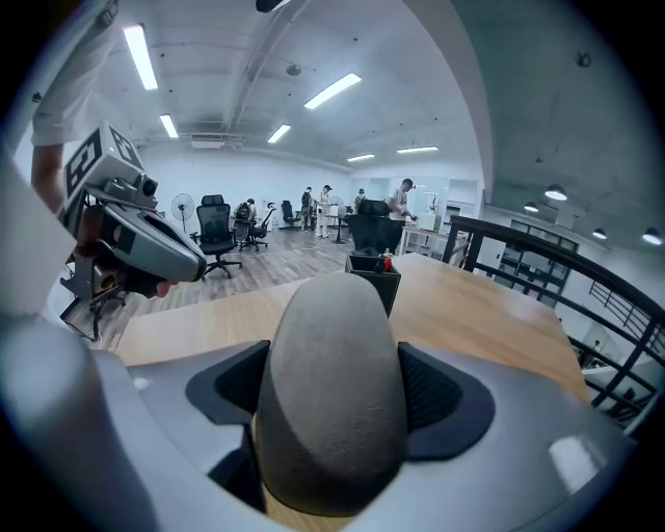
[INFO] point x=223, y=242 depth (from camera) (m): 2.09
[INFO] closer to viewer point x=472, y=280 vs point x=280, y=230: point x=472, y=280
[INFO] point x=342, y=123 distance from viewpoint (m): 3.72
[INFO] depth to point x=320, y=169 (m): 6.01
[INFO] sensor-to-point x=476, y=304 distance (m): 0.39
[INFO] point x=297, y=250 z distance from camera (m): 3.52
